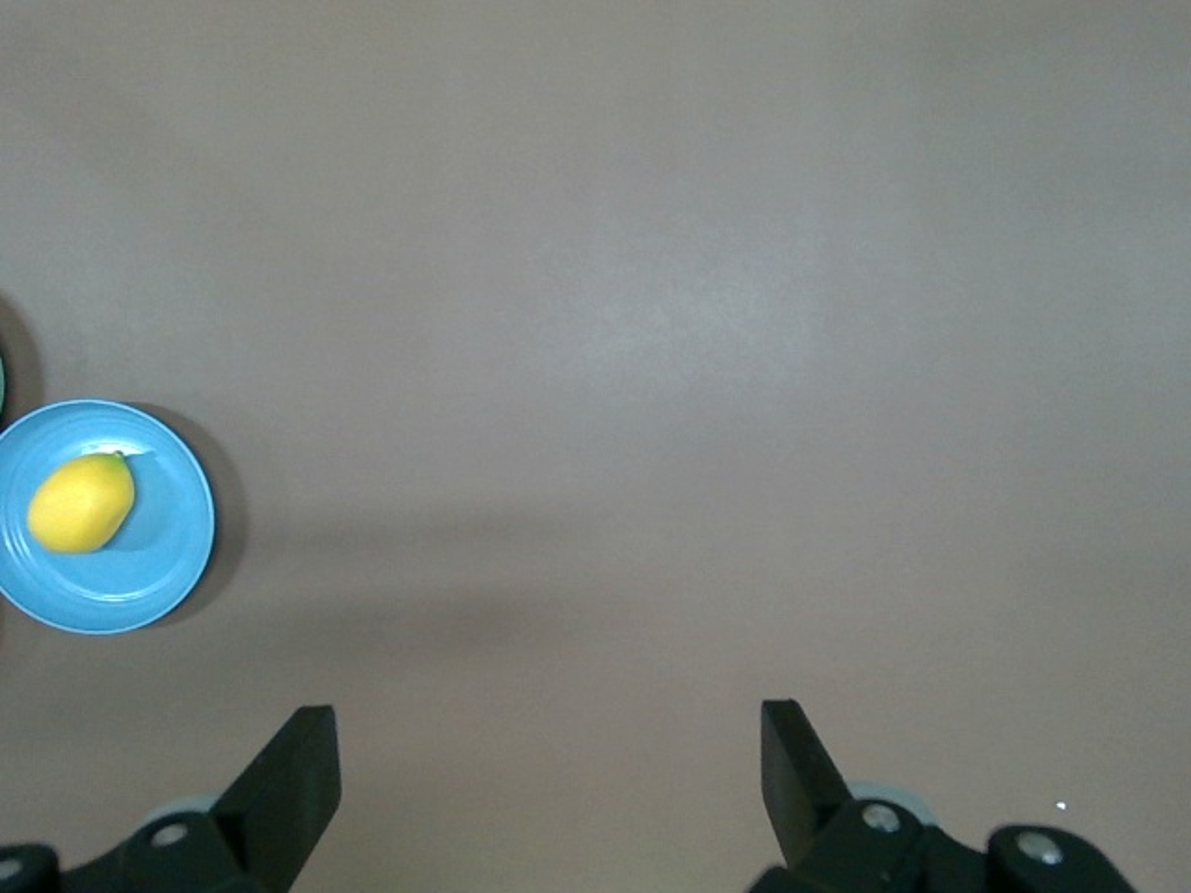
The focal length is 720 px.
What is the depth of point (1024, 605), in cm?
64.4
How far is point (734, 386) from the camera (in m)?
0.621
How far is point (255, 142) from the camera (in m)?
0.594
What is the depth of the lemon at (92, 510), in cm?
52.8
